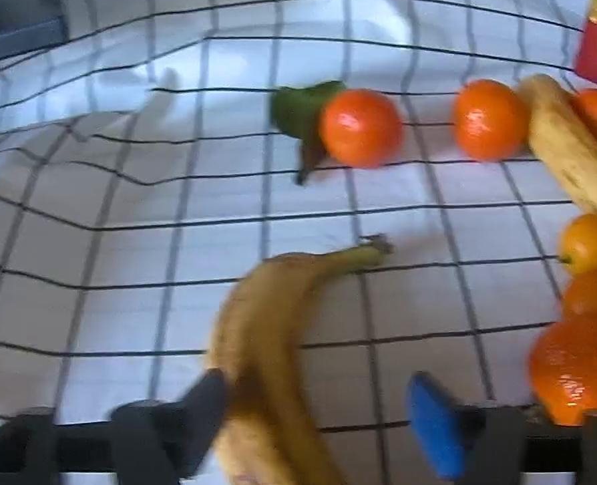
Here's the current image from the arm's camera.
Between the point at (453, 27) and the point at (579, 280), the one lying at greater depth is the point at (453, 27).
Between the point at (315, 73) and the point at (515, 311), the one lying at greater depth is the point at (315, 73).
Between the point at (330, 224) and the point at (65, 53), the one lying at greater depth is the point at (65, 53).
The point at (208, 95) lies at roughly 31.8 centimetres from the camera.
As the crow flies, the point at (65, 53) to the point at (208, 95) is 13.3 centimetres.
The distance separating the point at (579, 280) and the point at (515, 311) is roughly 3.4 centimetres.
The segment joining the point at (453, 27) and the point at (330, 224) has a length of 18.4 centimetres.
